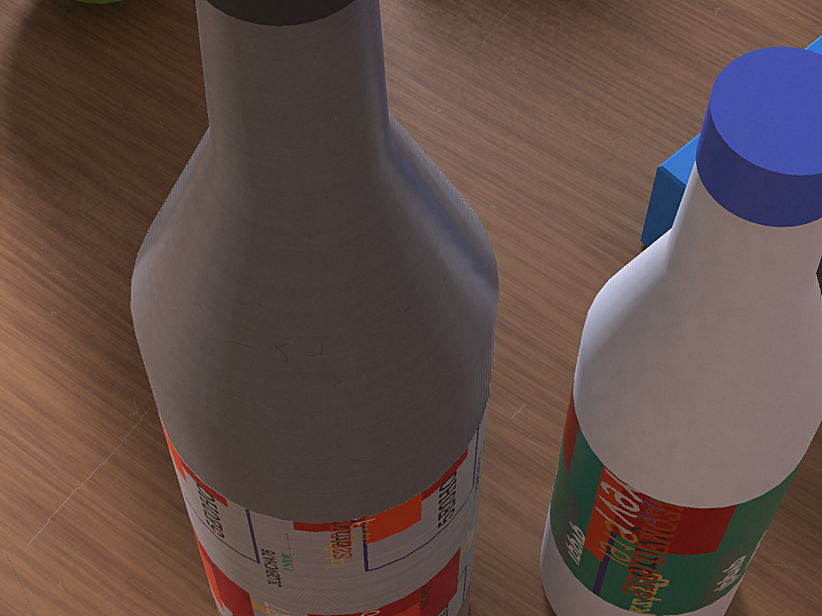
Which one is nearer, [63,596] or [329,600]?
[329,600]

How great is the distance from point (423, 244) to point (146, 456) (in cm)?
24.1

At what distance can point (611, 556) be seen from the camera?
420 millimetres

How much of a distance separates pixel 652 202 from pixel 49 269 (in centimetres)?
20.8

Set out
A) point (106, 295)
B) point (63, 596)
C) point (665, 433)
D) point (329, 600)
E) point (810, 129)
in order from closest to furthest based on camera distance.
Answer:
point (810, 129) < point (665, 433) < point (329, 600) < point (63, 596) < point (106, 295)

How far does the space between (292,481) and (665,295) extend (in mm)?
89

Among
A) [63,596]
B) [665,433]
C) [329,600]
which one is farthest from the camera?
[63,596]

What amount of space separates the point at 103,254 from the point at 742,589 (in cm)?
24.2

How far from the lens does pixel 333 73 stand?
249 mm

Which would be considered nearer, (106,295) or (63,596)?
(63,596)

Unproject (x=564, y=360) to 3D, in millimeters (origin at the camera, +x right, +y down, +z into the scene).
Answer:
(51, 18, 531)

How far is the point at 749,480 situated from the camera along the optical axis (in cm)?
36.9

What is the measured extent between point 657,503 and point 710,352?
57mm

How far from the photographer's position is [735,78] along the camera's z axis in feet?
0.980

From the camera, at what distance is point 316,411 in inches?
11.94

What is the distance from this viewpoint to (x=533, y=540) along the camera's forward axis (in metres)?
0.498

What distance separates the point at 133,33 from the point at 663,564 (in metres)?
0.308

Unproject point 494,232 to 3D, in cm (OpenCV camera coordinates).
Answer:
(2.9, -2.7, 55.7)

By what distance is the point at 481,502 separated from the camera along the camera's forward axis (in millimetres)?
505

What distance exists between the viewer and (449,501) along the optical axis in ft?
1.187

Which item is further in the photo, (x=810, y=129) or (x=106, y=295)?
(x=106, y=295)

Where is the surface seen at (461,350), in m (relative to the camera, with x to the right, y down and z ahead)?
(0.010, 0.008, 0.313)

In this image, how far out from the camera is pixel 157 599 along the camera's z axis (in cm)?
48.8
